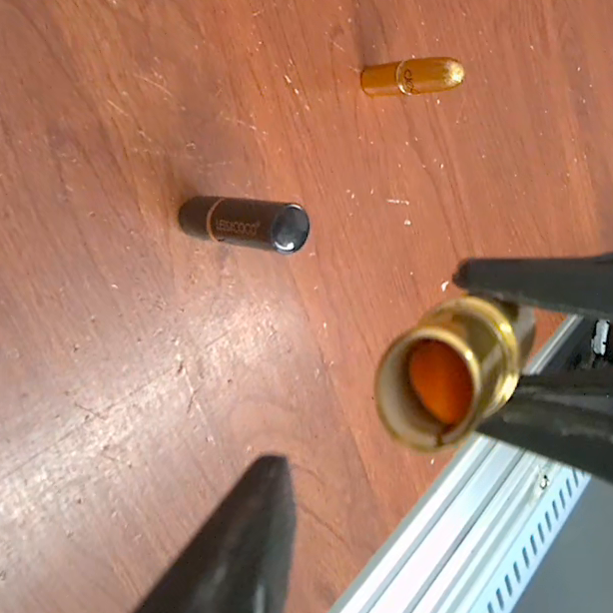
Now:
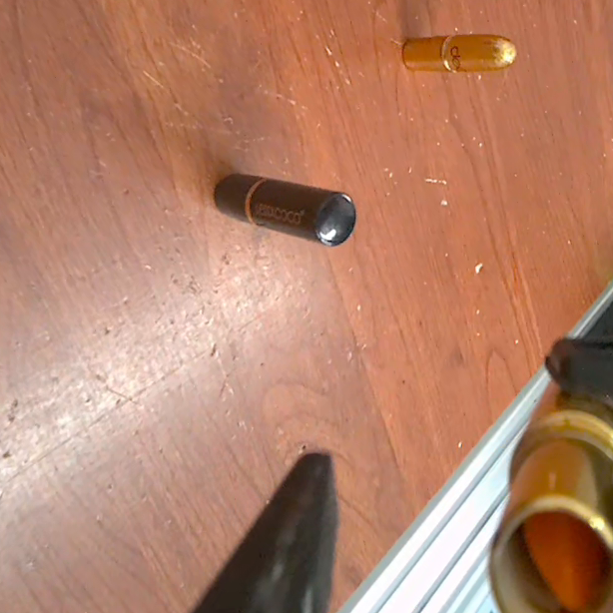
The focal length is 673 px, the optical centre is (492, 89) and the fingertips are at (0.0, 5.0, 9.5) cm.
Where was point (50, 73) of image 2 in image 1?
[18, 104]
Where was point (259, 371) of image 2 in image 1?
[226, 388]
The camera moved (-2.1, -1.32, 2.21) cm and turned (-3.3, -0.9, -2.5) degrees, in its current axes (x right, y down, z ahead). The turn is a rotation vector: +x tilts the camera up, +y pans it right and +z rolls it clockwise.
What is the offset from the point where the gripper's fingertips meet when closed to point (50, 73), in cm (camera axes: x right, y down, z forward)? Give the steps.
Match in image 1: (18, 104)
Lens distortion: small, but non-square pixels can throw off triangulation
Depth by eye ≈ 25.6 cm
Right of the camera = (x - centre x) · depth / focal length = (50 - 492) · 25.6 / 673 = -16.8 cm
Down from the camera = (y - centre y) · depth / focal length = (73 - 89) · 25.6 / 673 = -0.6 cm
From the fingertips = (right, down, depth) - fingertips = (-16.8, -0.6, 25.6) - (0.0, 5.0, 9.5) = (-16.8, -5.6, 16.1) cm
Would the fingertips close on that exact spot? no
